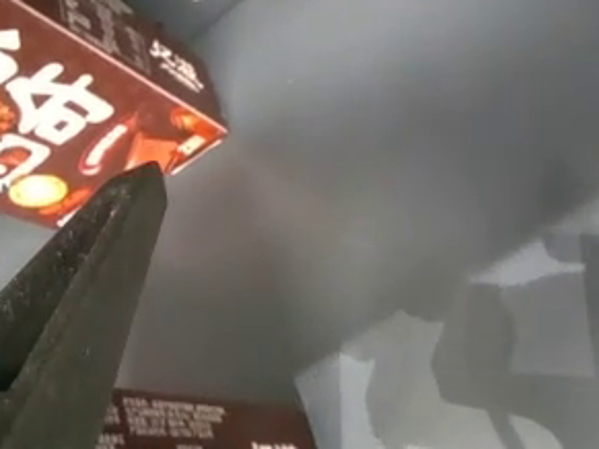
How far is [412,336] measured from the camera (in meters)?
0.217

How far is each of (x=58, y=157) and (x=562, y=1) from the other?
186 millimetres

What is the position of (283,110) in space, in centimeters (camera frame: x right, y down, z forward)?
(-0.5, -4.6, 27.2)

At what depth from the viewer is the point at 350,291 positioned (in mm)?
233

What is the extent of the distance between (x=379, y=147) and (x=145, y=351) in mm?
122

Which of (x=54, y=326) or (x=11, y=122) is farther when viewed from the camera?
(x=11, y=122)

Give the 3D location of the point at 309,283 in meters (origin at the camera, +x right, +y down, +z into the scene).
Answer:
(0.005, 0.020, 0.243)

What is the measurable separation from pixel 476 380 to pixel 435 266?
0.127 feet

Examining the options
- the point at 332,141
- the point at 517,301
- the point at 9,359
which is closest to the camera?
the point at 9,359

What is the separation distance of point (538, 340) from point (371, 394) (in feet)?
0.185

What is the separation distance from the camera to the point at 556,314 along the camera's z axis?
19.5 centimetres

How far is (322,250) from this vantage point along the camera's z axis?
0.802ft

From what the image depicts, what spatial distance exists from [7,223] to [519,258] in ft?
0.818

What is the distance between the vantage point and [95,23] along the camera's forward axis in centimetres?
23.7

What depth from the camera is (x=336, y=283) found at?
238 mm

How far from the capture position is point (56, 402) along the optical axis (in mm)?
89

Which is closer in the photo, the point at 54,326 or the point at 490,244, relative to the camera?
the point at 54,326

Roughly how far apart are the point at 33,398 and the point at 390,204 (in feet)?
0.548

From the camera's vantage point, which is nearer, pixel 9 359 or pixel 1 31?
pixel 9 359

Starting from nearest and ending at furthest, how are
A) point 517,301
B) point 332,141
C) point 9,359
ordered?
point 9,359
point 517,301
point 332,141

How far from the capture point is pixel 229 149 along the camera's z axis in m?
0.281

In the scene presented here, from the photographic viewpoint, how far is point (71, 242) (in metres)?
0.105

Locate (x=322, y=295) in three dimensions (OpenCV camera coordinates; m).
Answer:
(0.009, 0.024, 0.239)
